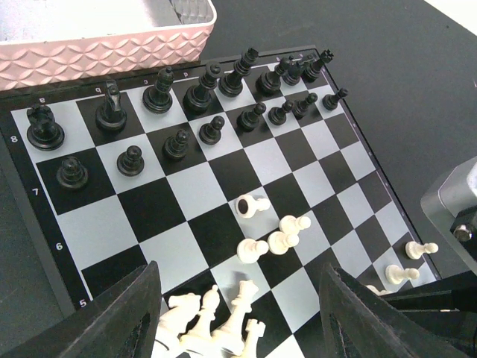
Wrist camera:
Taken left-right from the claw, the black-and-grey checkered board at x=169, y=215 is located 4.5 centimeters left.
To face the pink ribbed tray at x=28, y=63 head-on, the hand should translate 11.4 centimeters left and 6.1 centimeters up.
The forward offset of the pink ribbed tray at x=28, y=63 from the gripper's fingertips along the gripper's axis is 9.2 centimeters.
